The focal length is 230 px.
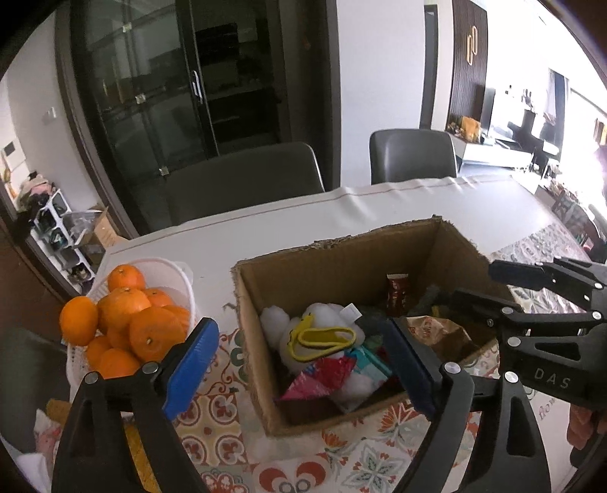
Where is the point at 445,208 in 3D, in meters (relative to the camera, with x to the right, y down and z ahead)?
(0.353, -0.120, 0.480)

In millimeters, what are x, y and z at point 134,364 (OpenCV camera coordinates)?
(-179, 115, 185)

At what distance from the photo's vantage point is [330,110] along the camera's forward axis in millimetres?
1138

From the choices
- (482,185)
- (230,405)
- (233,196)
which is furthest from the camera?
(482,185)

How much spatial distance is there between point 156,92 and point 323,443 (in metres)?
1.528

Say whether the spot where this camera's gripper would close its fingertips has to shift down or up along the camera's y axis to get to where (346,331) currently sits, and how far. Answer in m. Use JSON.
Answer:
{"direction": "down", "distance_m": 0.032}

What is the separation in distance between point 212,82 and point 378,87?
2.308m

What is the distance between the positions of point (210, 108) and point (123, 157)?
6.125ft

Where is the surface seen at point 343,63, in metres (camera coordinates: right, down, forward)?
(0.225, -1.038, 0.905)

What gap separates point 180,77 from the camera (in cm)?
83.7

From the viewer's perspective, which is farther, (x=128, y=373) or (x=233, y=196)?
(x=233, y=196)

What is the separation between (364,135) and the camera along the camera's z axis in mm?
1264

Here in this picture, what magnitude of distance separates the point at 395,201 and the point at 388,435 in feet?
1.546

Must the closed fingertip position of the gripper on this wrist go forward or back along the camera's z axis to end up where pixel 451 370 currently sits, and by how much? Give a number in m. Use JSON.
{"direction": "back", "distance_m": 0.064}

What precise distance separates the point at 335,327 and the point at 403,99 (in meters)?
1.520

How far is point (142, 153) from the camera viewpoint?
42.30 inches

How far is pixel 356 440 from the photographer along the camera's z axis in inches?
8.08

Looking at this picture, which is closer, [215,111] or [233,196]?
[233,196]

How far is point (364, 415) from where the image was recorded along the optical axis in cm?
11.2

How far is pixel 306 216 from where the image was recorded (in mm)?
485

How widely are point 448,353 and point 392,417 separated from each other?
0.122m

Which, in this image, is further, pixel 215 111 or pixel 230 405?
pixel 215 111

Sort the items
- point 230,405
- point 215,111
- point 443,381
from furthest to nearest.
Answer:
1. point 215,111
2. point 230,405
3. point 443,381

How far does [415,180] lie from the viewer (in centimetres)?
56.3

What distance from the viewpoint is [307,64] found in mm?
1043

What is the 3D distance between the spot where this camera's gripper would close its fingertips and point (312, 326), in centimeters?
9.2

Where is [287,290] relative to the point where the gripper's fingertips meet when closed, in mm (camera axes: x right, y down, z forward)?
(-13, -1, 109)
